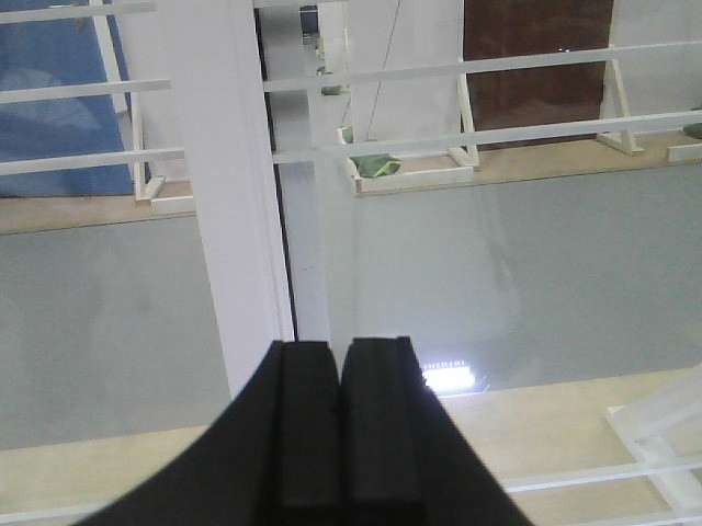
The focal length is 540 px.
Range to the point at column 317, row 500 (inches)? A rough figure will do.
about 3 inches
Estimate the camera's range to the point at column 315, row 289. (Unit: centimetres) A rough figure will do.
about 55 centimetres
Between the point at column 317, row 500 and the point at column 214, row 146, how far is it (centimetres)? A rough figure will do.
about 44 centimetres
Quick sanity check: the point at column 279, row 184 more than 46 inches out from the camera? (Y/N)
N
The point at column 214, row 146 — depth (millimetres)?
about 484 millimetres
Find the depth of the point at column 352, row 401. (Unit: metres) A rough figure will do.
about 0.09 metres
